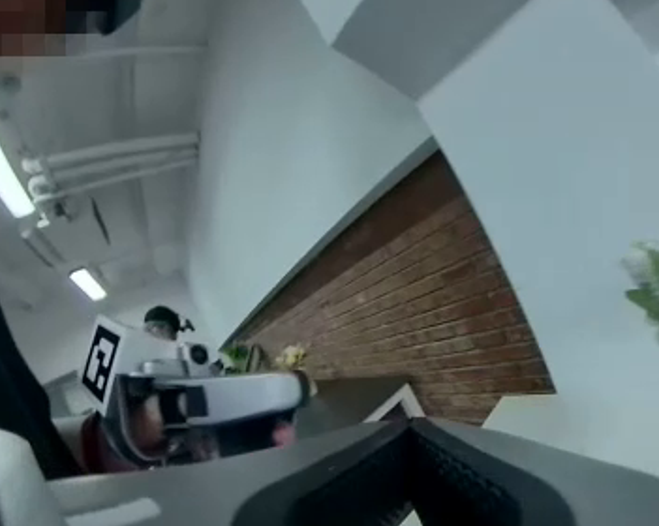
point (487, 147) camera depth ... 45.2 centimeters
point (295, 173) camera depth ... 111.3 centimeters
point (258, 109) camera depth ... 124.4 centimeters
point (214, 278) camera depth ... 273.9 centimeters
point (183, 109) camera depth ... 208.1 centimeters
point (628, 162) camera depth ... 25.9 centimeters
